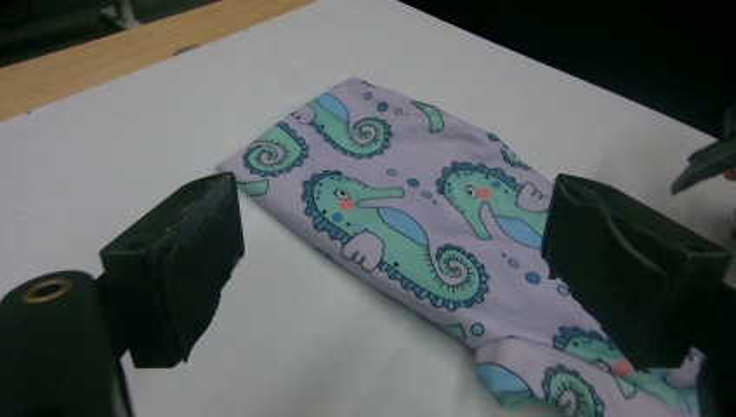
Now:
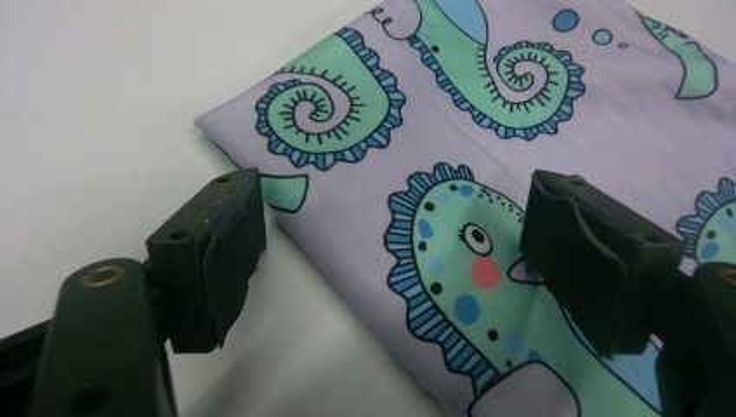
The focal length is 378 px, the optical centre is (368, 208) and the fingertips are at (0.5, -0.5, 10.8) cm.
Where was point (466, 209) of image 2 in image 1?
[337, 185]
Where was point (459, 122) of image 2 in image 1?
[335, 154]
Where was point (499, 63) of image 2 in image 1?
[354, 128]
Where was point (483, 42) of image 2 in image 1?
[347, 120]
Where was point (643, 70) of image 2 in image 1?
[415, 122]
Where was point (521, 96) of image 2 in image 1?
[365, 141]
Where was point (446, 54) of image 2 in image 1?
[328, 127]
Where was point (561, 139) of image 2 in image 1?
[384, 156]
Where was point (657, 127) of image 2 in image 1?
[425, 145]
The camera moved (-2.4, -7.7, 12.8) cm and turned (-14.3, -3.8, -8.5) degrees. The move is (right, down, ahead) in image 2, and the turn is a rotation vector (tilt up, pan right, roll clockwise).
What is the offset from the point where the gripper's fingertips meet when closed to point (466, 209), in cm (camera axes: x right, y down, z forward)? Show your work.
Match in image 1: (337, 185)
Lens distortion: small
With the camera's turn undone = (337, 185) rotated by (14.3, 3.8, 8.5) degrees = (372, 85)
Parallax in y = 85 − 209 = -124 px
Pixels from centre = 85 − 208 = -123 px
Depth = (focal length × move down − pixels from centre × move ahead) ÷ parallax = (378 × (-7.7) − (-123) × 12.8) ÷ (-124) = (-2910.6 − (-1574.4)) ÷ (-124) = -1336.2 ÷ (-124) = 10.8 cm
Right of the camera = (x − centre x) × depth ÷ focal length = (466 − 368) × 10.8 ÷ 378 = 2.8 cm
Down from the camera = (y − centre y) × depth ÷ focal length = (209 − 208) × 10.8 ÷ 378 = 0.0 cm
From the fingertips = (right, down, depth) − fingertips = (2.8, 0.0, 10.8) − (0.5, -0.5, 10.8) = (2.3, 0.5, 0.0) cm
Between the fingers? maybe
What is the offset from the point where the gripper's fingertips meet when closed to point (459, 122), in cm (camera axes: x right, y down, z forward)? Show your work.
Match in image 1: (335, 154)
Lens distortion: small
With the camera's turn undone = (335, 154) rotated by (14.3, 3.8, 8.5) degrees = (375, 50)
Parallax in x = 375 − 459 = -84 px
Pixels from centre = 375 − 368 = 7 px
Depth = (focal length × move right − pixels from centre × move ahead) ÷ parallax = (378 × (-2.4) − 7 × 12.8) ÷ (-84) = (-907.2 − 89.6) ÷ (-84) = -996.8 ÷ (-84) = 11.9 cm
Right of the camera = (x − centre x) × depth ÷ focal length = (459 − 368) × 11.9 ÷ 378 = 2.9 cm
Down from the camera = (y − centre y) × depth ÷ focal length = (122 − 208) × 11.9 ÷ 378 = -2.7 cm
From the fingertips = (right, down, depth) − fingertips = (2.9, -2.7, 11.9) − (0.5, -0.5, 10.8) = (2.4, -2.2, 1.1) cm
Between the fingers? no
